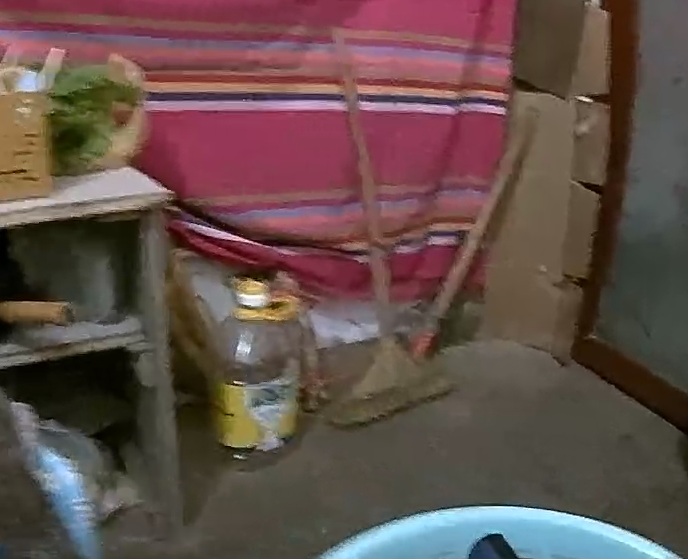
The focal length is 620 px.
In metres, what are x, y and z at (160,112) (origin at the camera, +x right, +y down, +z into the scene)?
(-0.325, -0.317, 1.081)

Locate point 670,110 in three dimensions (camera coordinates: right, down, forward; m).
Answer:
(0.800, -0.430, 1.314)

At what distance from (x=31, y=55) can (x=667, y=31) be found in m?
1.377

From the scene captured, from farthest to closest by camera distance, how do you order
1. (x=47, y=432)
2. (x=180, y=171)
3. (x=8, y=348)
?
(x=180, y=171)
(x=47, y=432)
(x=8, y=348)

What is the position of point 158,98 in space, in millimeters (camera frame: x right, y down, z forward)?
(-325, -341, 1068)

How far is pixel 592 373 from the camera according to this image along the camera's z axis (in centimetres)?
158.9

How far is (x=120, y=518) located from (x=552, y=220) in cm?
129.2

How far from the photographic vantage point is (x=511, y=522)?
281 millimetres

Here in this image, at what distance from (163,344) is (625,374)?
1226mm

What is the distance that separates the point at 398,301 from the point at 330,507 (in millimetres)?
604

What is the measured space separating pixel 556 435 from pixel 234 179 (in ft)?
2.889

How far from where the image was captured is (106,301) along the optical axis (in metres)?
0.766

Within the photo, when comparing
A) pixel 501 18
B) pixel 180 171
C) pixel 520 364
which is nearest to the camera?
pixel 180 171

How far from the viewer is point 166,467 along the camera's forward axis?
33.22 inches

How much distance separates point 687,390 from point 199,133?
4.150 feet

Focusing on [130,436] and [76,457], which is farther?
[130,436]

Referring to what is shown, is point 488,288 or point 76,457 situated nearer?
point 76,457

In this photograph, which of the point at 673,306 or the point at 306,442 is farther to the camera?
the point at 673,306

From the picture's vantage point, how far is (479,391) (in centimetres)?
144.8

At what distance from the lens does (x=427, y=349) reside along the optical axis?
5.014ft

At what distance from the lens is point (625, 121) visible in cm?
141.0

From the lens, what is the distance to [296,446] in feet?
3.815

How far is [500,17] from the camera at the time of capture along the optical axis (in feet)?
4.663
